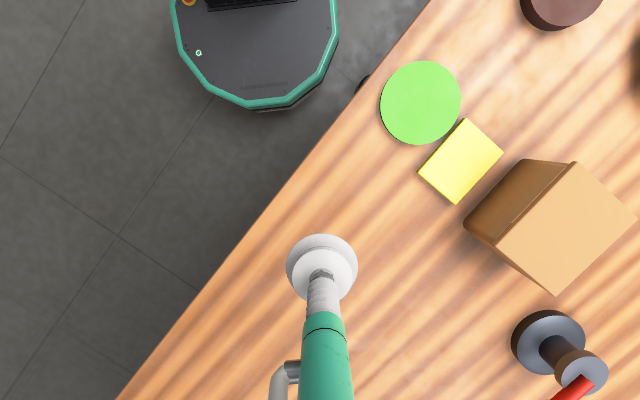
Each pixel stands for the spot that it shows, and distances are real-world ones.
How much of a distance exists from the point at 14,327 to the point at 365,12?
7.262 ft

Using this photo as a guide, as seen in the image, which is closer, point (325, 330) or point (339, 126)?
point (325, 330)

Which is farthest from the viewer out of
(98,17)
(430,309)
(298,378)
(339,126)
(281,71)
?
(98,17)

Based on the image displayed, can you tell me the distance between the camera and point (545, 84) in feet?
1.232

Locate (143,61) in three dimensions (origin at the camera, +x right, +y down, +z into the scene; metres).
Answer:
(-0.726, -0.570, 1.230)

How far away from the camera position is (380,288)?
0.434 m

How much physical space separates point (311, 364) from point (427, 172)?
13.23 inches

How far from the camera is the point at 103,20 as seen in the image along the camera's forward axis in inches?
47.13

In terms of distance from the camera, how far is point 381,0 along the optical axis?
3.893ft

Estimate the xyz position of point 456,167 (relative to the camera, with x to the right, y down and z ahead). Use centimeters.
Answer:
(17.7, -4.2, 38.7)

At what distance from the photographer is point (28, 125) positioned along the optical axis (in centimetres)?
128.2

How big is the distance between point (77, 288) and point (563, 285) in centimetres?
185.2

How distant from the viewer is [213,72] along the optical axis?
1007 millimetres

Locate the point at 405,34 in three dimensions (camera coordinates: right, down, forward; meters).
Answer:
(0.104, -0.201, 0.363)

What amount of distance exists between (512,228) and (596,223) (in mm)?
90

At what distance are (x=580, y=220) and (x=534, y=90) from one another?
6.68 inches

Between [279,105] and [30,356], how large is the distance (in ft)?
5.929

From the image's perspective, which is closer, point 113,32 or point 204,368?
point 204,368

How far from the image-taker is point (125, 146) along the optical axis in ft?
4.274

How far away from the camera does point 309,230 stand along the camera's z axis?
415 millimetres

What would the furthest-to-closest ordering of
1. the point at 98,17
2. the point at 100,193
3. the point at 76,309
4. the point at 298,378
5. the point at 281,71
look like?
the point at 76,309, the point at 100,193, the point at 98,17, the point at 281,71, the point at 298,378

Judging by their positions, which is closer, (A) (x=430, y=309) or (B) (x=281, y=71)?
(A) (x=430, y=309)

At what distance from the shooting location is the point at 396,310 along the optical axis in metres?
0.442
